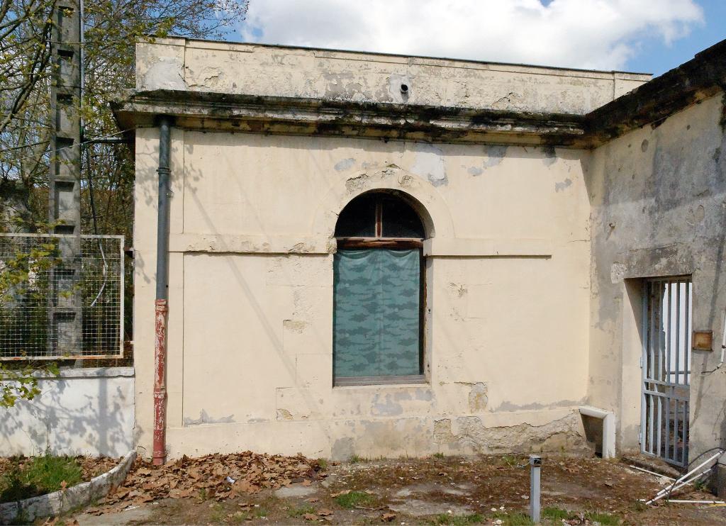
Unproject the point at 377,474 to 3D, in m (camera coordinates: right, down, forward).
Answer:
(0.16, 2.31, 6.30)

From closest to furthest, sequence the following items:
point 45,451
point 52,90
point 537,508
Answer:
point 537,508 < point 45,451 < point 52,90

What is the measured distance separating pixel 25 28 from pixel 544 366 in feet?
30.2

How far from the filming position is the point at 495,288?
7242mm

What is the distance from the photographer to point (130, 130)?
22.4 ft

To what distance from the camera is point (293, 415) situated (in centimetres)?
666

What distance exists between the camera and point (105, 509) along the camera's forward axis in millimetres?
5156

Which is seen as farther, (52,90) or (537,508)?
(52,90)

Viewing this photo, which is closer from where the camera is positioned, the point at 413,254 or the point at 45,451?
the point at 45,451

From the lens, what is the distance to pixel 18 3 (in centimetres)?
852

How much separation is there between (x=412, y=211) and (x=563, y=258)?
80.5 inches

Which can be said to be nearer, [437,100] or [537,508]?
[537,508]

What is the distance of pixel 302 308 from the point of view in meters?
6.75

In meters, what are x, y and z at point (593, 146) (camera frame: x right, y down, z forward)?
(3.00, -1.52, 7.50)

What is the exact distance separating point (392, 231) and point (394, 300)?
89 centimetres

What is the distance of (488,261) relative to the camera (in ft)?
23.7

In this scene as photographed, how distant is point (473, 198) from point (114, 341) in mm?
4538

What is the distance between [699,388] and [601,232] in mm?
2304

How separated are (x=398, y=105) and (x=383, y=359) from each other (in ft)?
10.1

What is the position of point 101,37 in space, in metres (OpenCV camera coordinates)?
(-4.10, -3.53, 9.04)

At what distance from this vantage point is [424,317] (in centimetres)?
732

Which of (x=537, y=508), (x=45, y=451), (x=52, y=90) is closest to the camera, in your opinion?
(x=537, y=508)

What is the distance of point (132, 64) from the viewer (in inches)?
429
